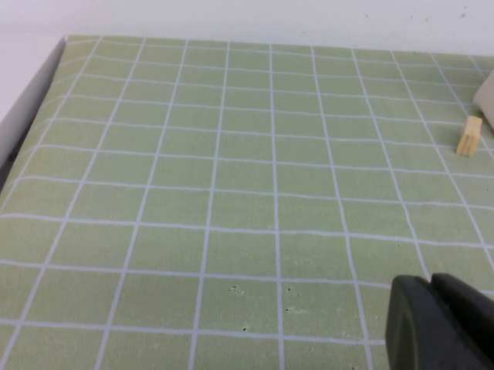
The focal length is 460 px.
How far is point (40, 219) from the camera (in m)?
0.326
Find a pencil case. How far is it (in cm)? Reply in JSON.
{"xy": [486, 91], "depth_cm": 47.1}
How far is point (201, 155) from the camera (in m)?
0.395
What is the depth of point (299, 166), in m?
0.393
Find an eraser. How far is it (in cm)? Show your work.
Position in the image: (468, 136)
Opposite edges: (464, 156), (477, 117)
Size in pixels = √((477 − 464)² + (156 − 117)²) = 41 px
Physical size ≈ 4.0 cm
Distance = focal length × physical size ÷ size in pixels = 460 × 4.0 ÷ 41 = 44.9 cm
